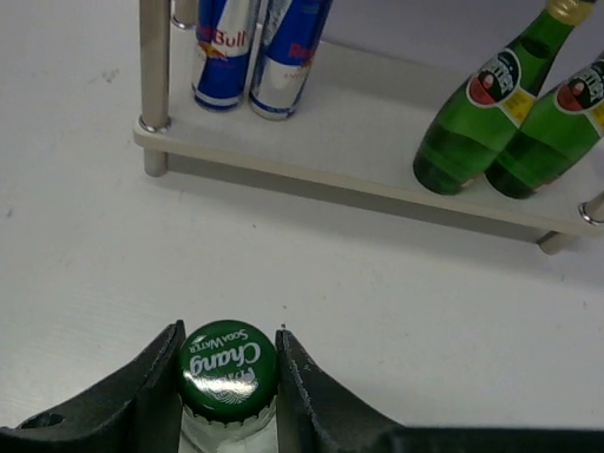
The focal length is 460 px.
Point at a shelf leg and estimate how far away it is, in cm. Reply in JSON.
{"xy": [152, 37], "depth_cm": 34.7}
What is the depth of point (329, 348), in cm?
43.1
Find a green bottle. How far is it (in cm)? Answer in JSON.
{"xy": [485, 111], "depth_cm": 37.0}
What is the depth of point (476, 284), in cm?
49.4
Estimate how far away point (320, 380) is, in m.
0.10
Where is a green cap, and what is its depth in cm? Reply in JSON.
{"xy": [228, 359], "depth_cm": 11.4}
